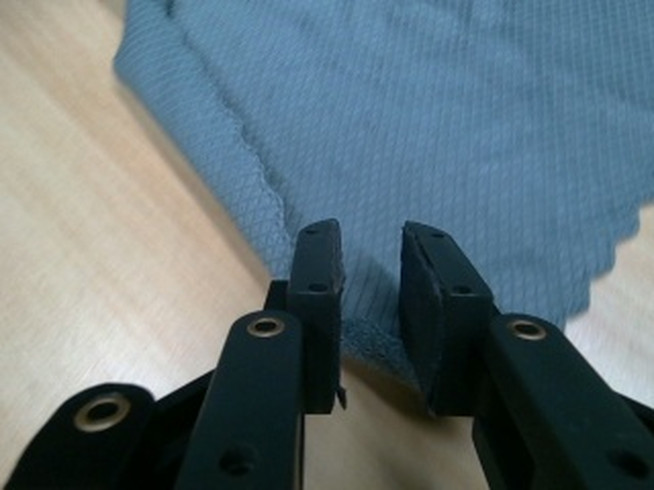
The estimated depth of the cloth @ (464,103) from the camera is 5.5 inches.
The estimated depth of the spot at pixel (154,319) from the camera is 4.6 inches.
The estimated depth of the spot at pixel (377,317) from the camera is 3.8 inches.
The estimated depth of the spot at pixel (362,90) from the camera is 5.7 inches.
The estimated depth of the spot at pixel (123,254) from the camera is 4.9 inches.
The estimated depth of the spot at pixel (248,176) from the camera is 5.0 inches.
